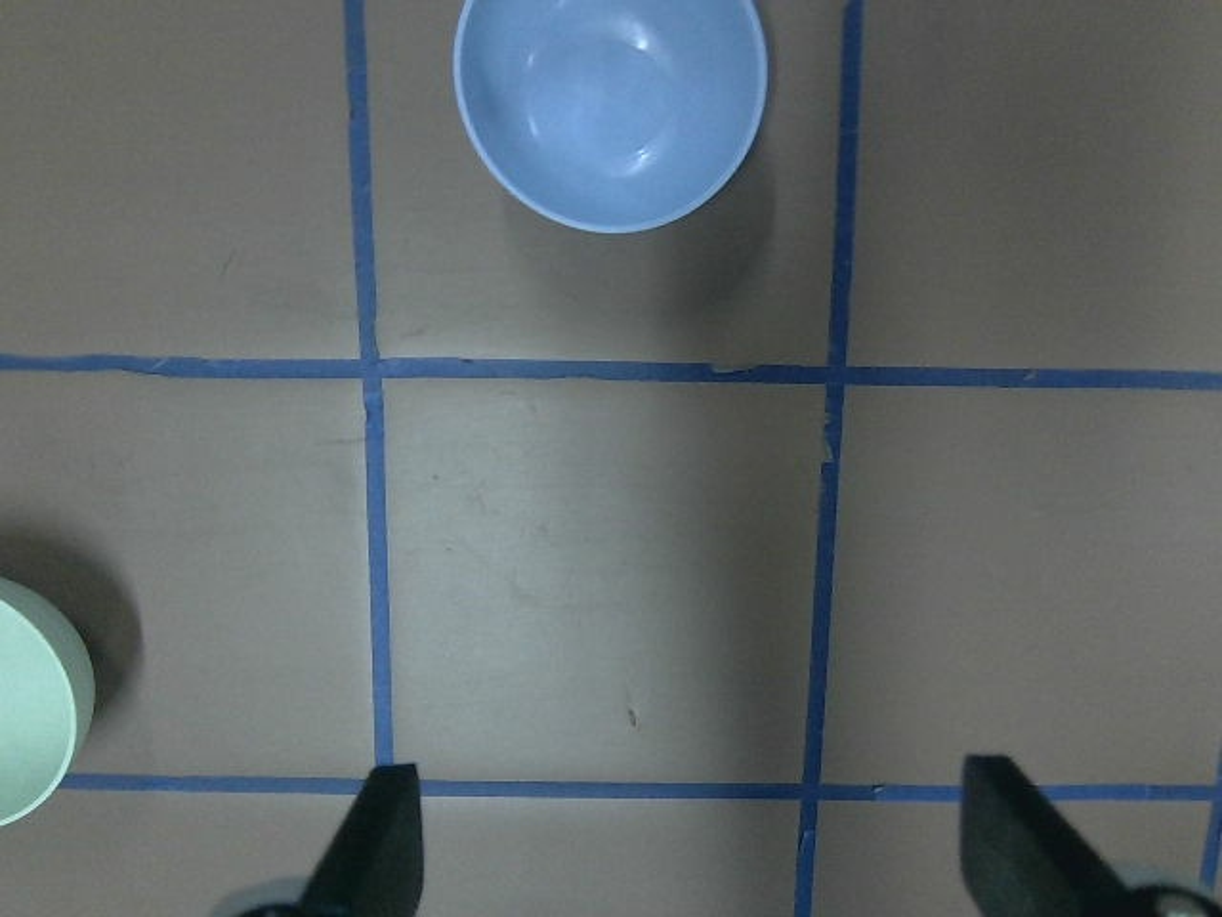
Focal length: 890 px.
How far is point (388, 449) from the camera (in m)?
0.467
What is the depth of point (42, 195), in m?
0.440
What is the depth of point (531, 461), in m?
0.469
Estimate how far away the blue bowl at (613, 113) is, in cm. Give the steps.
Physical size ≈ 13.0 cm
Edge pixels: (463, 116), (760, 116)
Apparent size = 760 − 463 = 297 px
Distance from the camera = focal length × physical size ÷ apparent size = 890 × 13.0 ÷ 297 = 39.0 cm
